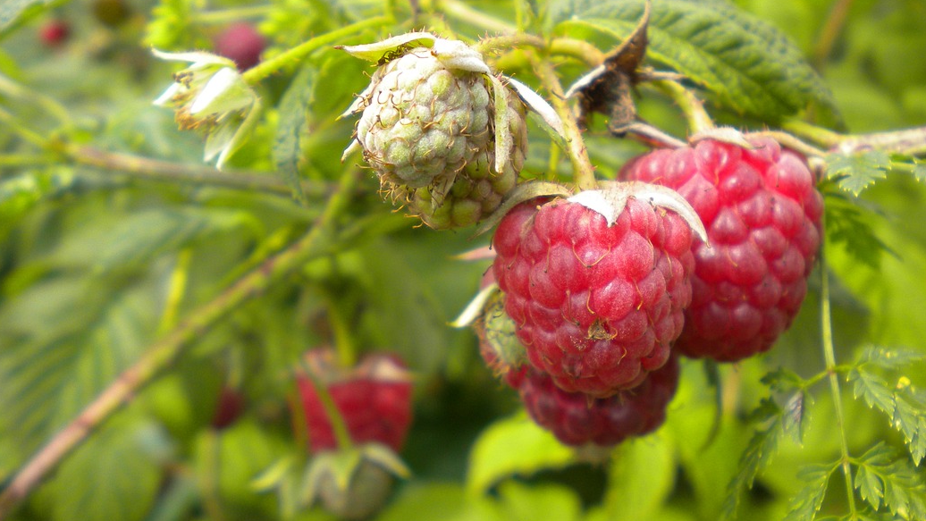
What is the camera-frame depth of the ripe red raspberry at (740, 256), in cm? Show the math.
Edge pixels: (719, 138), (719, 362)
Real span across the line of sight ≈ 2.0 cm
Span in the image = 362 - 138 = 224 px
Focal length ≈ 1000 px
Depth = focal length · real span / span in the image = 1000 · 2.0 / 224 = 8.9 cm
